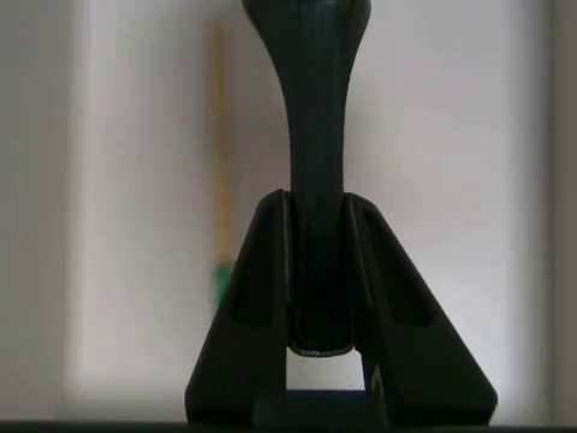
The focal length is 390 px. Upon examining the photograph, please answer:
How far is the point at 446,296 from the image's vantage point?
254 millimetres

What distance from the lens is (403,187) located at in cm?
26.0

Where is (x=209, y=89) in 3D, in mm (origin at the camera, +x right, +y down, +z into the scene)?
(-55, -88, 270)

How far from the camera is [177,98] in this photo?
270 millimetres

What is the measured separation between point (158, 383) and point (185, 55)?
0.742 ft

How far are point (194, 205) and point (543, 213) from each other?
0.755 ft

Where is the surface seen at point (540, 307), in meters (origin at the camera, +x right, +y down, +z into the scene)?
(0.160, 0.058, 0.248)

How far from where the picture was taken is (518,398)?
0.25 m

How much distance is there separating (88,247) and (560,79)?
1.071ft

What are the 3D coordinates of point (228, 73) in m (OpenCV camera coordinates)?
(-0.041, -0.098, 0.269)

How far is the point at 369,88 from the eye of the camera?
0.867 ft

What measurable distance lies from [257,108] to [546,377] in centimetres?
25.5

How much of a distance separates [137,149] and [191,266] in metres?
0.09

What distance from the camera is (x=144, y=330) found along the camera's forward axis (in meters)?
0.27

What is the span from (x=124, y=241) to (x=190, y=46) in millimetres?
142

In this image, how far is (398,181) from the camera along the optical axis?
0.855 ft

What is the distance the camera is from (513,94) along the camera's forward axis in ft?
0.84

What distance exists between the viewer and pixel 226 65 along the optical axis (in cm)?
26.9
